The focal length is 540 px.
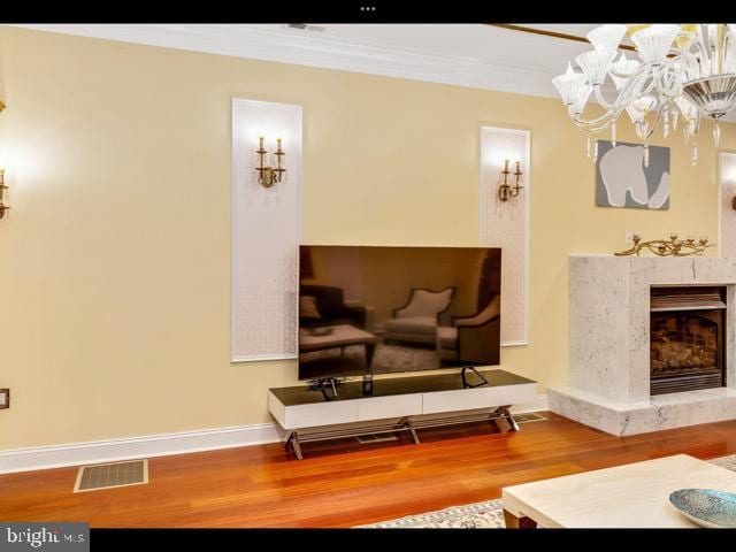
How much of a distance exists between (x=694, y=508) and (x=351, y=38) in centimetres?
319

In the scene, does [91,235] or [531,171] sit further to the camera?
[531,171]

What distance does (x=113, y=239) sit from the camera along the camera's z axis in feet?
10.7

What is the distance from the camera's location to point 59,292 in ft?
10.4

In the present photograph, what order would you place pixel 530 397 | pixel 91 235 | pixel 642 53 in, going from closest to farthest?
pixel 642 53, pixel 91 235, pixel 530 397

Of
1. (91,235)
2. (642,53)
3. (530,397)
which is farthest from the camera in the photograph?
(530,397)

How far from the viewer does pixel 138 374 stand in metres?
3.33

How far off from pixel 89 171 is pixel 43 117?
0.37 metres

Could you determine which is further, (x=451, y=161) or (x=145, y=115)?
(x=451, y=161)

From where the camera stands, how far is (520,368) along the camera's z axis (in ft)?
14.3

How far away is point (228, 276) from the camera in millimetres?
3518

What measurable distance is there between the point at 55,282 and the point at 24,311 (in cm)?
23

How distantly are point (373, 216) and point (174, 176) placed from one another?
1.34 meters

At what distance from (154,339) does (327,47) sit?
2206 millimetres

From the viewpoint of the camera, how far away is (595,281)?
4.28m

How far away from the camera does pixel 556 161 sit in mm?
4453

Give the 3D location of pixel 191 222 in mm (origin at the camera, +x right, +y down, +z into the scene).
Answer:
(-1115, -338, 3428)

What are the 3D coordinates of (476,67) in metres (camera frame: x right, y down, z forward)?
(0.82, -1.57, 4.08)

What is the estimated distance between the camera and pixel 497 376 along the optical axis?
13.4 feet

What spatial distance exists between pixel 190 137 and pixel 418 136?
1592 mm

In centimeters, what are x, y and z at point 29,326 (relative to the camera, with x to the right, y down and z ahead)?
(-194, 29, 311)

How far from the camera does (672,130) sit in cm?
487
